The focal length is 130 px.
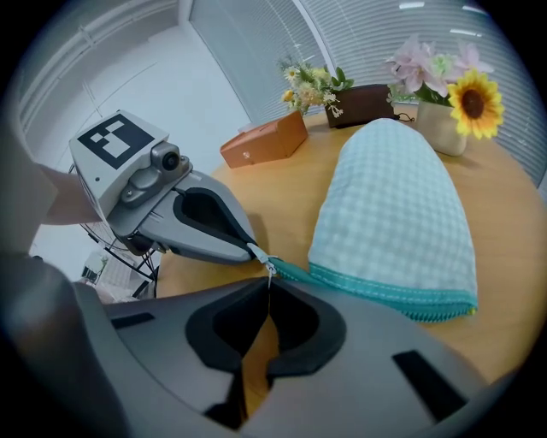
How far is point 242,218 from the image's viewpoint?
135mm

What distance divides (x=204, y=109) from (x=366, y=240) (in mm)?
1857

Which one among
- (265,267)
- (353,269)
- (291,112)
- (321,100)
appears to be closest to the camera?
(353,269)

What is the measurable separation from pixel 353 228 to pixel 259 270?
10.0cm

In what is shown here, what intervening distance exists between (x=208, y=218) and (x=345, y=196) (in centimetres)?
14.5

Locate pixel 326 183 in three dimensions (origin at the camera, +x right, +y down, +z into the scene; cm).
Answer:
(7.9, -4.8, 17.6)

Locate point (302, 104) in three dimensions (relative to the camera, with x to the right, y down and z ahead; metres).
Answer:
(0.081, -0.303, 0.282)

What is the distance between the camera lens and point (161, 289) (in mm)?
175

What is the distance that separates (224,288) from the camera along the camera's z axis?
0.265ft

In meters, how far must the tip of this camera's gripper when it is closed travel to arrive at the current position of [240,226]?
0.054

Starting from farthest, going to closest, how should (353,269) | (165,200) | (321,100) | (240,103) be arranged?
1. (240,103)
2. (321,100)
3. (165,200)
4. (353,269)

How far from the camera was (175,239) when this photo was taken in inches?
3.52

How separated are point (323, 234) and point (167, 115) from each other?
1.906m

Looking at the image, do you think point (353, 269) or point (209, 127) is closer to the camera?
point (353, 269)

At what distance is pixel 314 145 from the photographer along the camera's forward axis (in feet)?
0.936

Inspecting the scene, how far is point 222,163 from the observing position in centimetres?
59.4

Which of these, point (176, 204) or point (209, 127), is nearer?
point (176, 204)

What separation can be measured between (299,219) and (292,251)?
4.3cm

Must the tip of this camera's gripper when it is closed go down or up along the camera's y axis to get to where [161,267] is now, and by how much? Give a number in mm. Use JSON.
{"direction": "down", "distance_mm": 59}

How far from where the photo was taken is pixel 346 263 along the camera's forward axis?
7.9 cm

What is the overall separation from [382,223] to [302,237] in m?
0.077

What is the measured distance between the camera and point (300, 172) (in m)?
0.226

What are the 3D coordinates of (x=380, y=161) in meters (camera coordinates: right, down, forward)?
(0.099, -0.050, 0.092)

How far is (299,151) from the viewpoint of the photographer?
0.965ft

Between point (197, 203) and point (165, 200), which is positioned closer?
point (165, 200)

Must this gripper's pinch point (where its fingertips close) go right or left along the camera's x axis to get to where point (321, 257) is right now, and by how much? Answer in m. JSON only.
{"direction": "right", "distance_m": 0.044}

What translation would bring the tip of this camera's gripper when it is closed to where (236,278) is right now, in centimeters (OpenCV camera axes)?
(-3.3, 1.7, 2.7)
